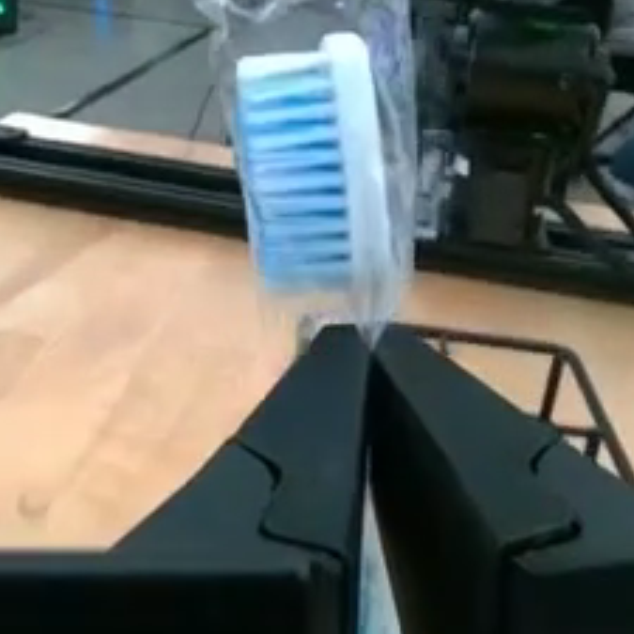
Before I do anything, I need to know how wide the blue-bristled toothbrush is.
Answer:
Around 16 mm, I'd say.
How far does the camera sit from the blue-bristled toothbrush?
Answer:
Roughly 108 mm from the viewpoint.
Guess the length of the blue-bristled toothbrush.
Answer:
Maybe 28 mm.
